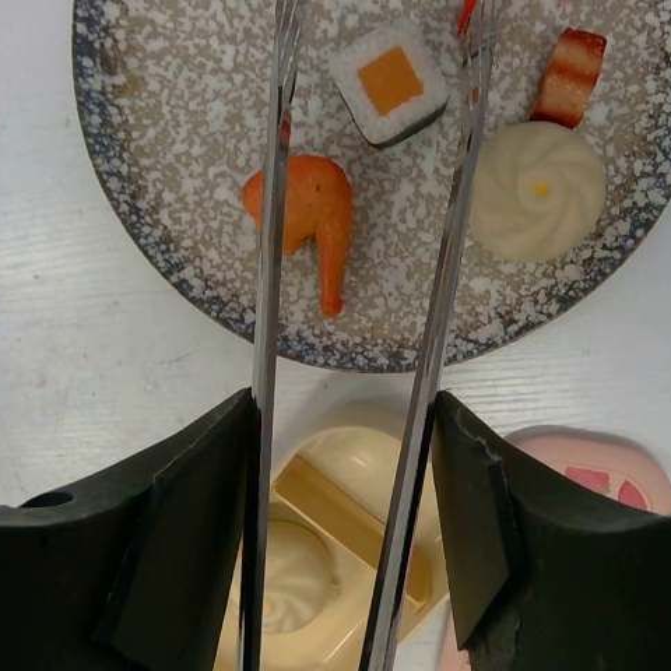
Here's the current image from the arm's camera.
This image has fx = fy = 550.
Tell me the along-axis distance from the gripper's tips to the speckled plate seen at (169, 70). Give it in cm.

17.3 centimeters.

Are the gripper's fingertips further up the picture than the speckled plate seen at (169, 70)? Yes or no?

No.

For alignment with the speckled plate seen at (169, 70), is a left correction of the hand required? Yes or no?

Yes.

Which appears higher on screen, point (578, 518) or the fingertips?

The fingertips.

